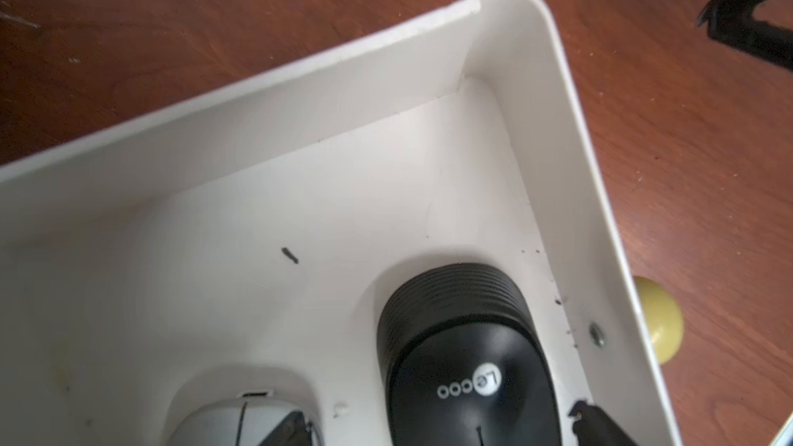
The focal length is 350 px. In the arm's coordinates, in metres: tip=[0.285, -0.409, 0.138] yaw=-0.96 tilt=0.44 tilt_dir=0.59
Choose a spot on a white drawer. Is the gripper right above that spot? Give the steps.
White drawer: at (278, 80)
Spot straight below the gripper: (446, 299)
Error right in the image ≈ -0.040 m
Error up in the image ≈ 0.083 m
Image right, in the arm's axes = (cos(yaw), sin(yaw)) = (cos(-0.96), sin(-0.96)) = (0.574, -0.819)
Image up, in the arm's axes = (-sin(yaw), cos(yaw)) = (0.819, 0.574)
Move = error right × image right + error up × image up = -0.040 × (0.574, -0.819) + 0.083 × (0.819, 0.574) = (0.045, 0.080) m
Goal = tip + move = (0.285, -0.409) + (0.045, 0.080) = (0.330, -0.329) m
Distance to move = √(0.045² + 0.080²) = 0.092 m
Lined up (within 0.02 m)? 0.092 ≥ 0.02, so no
